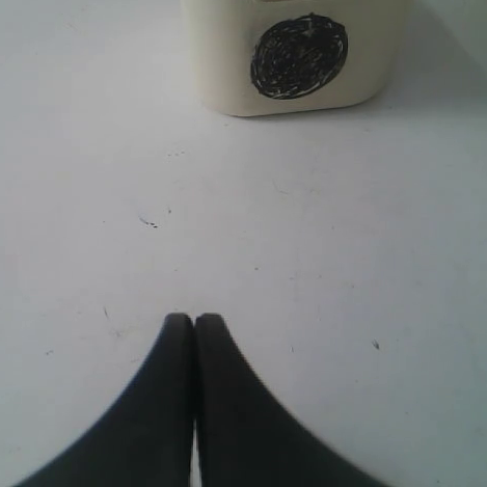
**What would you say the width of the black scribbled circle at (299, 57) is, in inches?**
About 2.5 inches, judging by the image.

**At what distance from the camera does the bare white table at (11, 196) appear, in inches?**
13.8 inches from the camera.

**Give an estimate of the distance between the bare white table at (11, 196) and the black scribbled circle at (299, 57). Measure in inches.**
Estimated: 8.6 inches.

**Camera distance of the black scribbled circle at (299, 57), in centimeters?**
About 35.2 centimeters from the camera.

